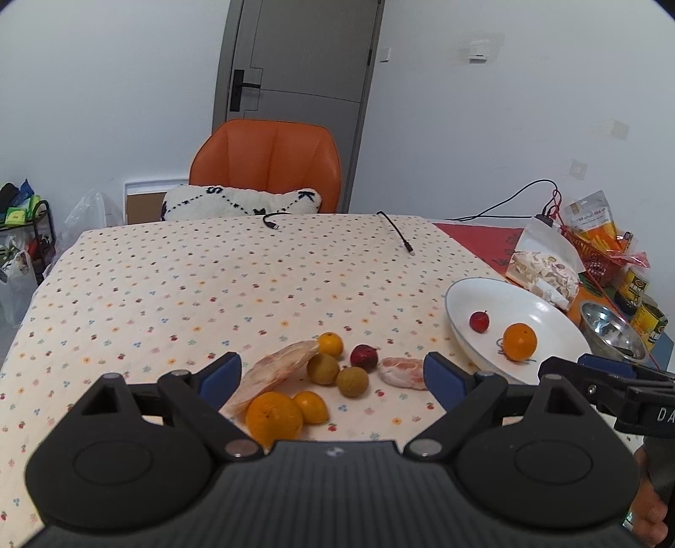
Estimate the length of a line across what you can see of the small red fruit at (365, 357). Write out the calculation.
Real size ≈ 2.5 cm
Edges: (351, 352), (377, 362)
Size in pixels = √((377 − 351)² + (362 − 352)²) = 28 px
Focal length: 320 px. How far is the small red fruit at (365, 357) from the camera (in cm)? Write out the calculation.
Depth = focal length × real size / size in pixels = 320 × 2.5 / 28 = 28.6 cm
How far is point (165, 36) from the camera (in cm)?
103.4
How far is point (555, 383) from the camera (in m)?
0.080
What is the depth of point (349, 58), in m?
1.480
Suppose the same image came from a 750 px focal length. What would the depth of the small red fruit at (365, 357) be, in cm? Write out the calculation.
Depth = focal length × real size / size in pixels = 750 × 2.5 / 28 = 67.0 cm
